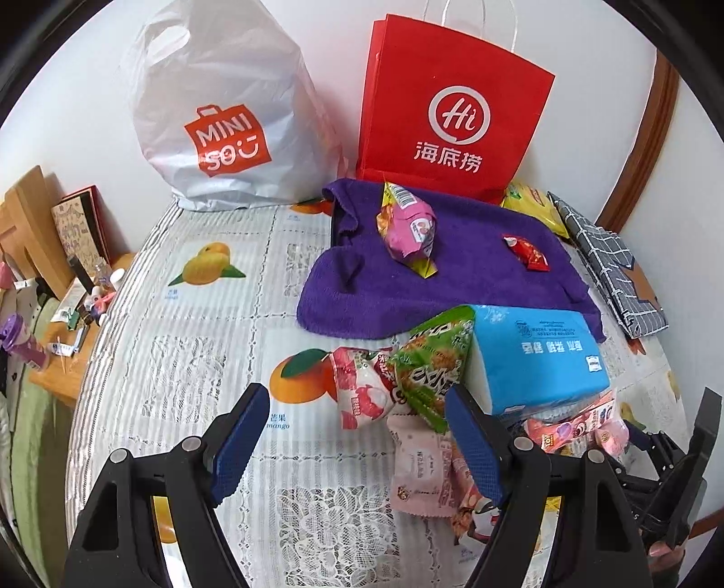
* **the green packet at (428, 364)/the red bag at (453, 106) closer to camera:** green packet
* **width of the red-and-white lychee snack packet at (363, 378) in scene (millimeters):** 39
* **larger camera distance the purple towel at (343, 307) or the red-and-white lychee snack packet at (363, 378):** purple towel
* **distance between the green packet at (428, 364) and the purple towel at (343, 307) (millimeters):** 79
